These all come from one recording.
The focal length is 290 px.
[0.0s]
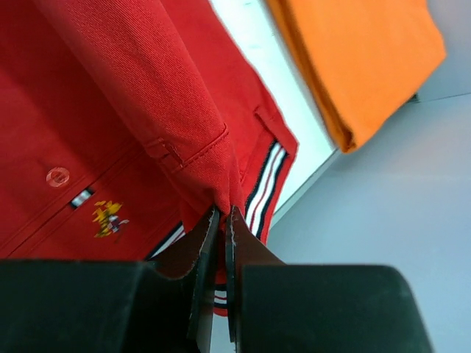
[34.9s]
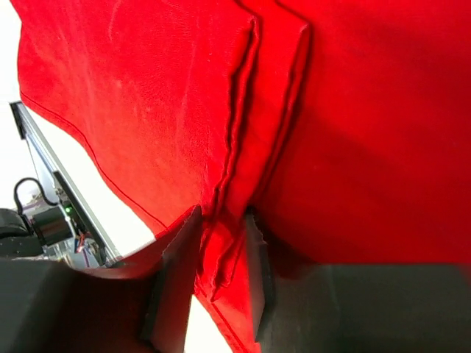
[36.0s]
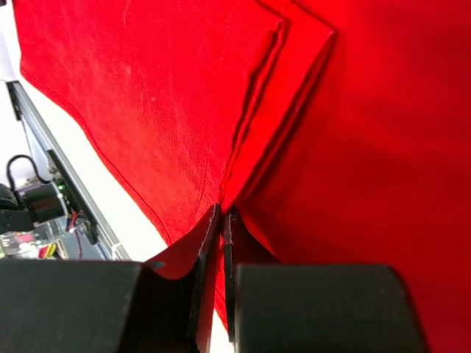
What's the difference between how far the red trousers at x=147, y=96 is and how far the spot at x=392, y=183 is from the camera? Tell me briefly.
The red trousers at x=147, y=96 is 0.09 metres farther back.
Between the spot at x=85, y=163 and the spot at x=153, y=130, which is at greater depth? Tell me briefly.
The spot at x=85, y=163 lies farther out.
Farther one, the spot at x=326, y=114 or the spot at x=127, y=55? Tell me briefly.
The spot at x=127, y=55 lies farther out.
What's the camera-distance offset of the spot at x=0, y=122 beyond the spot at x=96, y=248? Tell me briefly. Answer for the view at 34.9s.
The spot at x=0, y=122 sits 0.15 metres further back.
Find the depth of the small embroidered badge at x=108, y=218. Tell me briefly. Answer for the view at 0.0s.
0.23 metres, roughly.
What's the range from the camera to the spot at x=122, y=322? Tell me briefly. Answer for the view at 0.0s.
That's 0.04 metres.
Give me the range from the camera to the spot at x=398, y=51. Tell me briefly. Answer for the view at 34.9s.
It's roughly 0.07 metres from the lens.
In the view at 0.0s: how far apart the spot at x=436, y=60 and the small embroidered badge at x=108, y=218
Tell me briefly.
About 0.50 metres.
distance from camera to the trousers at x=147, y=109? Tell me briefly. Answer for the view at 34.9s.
I'd estimate 0.17 metres.
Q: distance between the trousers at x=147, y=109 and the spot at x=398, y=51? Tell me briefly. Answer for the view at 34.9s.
I get 0.14 metres.
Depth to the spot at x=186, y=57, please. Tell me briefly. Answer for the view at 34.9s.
The spot at x=186, y=57 sits about 0.13 metres away.
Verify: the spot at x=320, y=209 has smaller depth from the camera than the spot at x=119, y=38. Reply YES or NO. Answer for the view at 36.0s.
YES.
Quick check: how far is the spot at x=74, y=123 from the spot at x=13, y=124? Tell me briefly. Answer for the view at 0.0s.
Roughly 0.04 metres in a straight line.
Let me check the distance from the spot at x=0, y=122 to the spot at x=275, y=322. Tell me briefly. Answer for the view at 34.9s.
It's about 0.80 metres.
